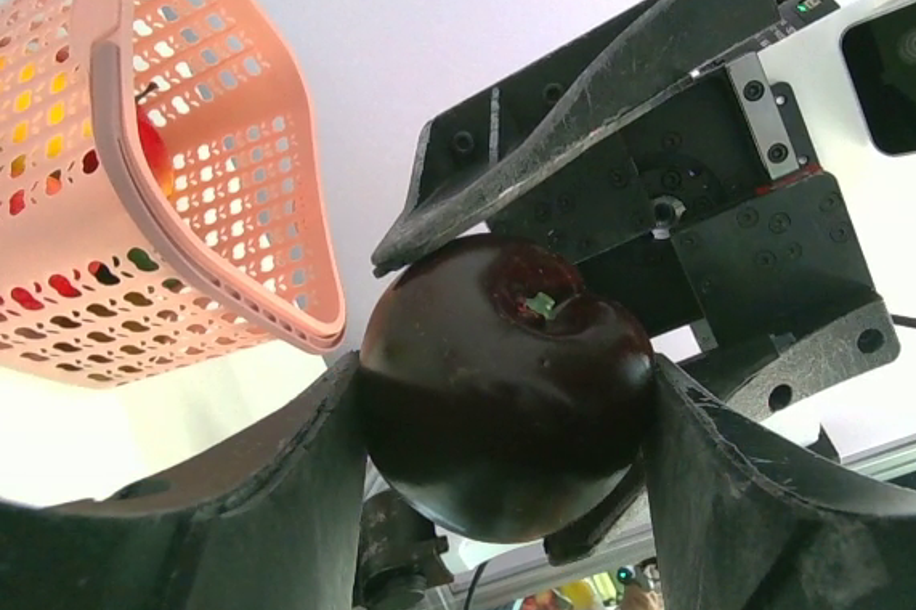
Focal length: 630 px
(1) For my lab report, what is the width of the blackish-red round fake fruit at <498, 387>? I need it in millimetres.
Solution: About 60mm across.
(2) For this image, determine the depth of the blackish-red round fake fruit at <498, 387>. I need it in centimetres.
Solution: Roughly 10.9cm from the viewpoint.
